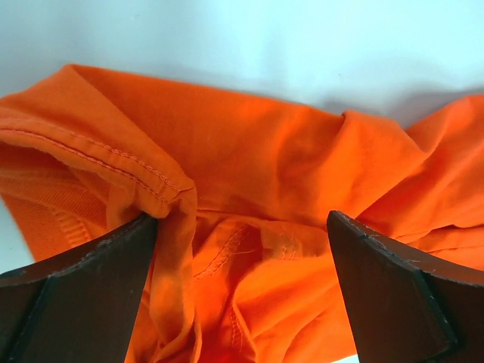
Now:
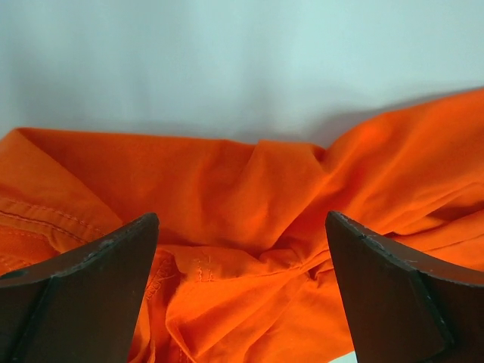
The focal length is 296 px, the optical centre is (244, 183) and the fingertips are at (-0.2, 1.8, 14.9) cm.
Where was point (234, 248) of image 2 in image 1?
[313, 225]
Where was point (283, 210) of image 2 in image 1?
[369, 189]
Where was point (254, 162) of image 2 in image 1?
[342, 134]
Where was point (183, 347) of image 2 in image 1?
[244, 327]
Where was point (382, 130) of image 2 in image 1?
[466, 114]
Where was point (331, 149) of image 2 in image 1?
[419, 128]
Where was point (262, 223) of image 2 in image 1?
[344, 200]
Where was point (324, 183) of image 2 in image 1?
[418, 162]
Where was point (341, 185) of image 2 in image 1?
[424, 168]
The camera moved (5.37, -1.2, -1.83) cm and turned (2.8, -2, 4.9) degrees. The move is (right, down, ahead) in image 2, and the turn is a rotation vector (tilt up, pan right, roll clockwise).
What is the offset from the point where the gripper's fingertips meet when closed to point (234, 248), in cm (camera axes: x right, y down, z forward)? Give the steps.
In image 1: (313, 225)
Lens distortion: small
With the camera's turn undone = (313, 225) rotated by (-2.8, 2, -4.9) degrees = (329, 234)
Shift in x = 329 - 234 = 95 px
Pixels from centre = 329 - 244 = 85 px
Depth = (focal length × move right - pixels from centre × move ahead) / shift = (296 × 5.37 - 85 × (-1.83)) / 95 = (1589.52 - (-155.55)) / 95 = 1745.07 / 95 = 18.4 cm
Right of the camera = (x - centre x) × depth / focal length = (234 - 244) × 18.4 / 296 = -0.6 cm
Down from the camera = (y - centre y) × depth / focal length = (248 - 183) × 18.4 / 296 = 4.0 cm
From the fingertips = (right, down, depth) - fingertips = (-0.6, 4.0, 18.4) - (-0.2, 1.8, 14.9) = (-0.4, 2.2, 3.5) cm
If I closed now, would that point be between the fingertips? no
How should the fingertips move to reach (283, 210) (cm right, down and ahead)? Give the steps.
In image 1: (369, 189)
Lens distortion: small
With the camera's turn undone = (369, 189) rotated by (-2.8, 2, -4.9) degrees = (382, 192)
Shift in x = 382 - 283 = 99 px
Pixels from centre = 382 - 244 = 138 px
Depth = (focal length × move right - pixels from centre × move ahead) / shift = (296 × 5.37 - 138 × (-1.83)) / 99 = (1589.52 - (-252.54)) / 99 = 1842.06 / 99 = 18.6 cm
Right of the camera = (x - centre x) × depth / focal length = (283 - 244) × 18.6 / 296 = 2.5 cm
Down from the camera = (y - centre y) × depth / focal length = (210 - 183) × 18.6 / 296 = 1.7 cm
From the fingertips = (right, down, depth) - fingertips = (2.5, 1.7, 18.6) - (-0.2, 1.8, 14.9) = (2.7, -0.1, 3.7) cm
If I closed now, would that point be between the fingertips? no
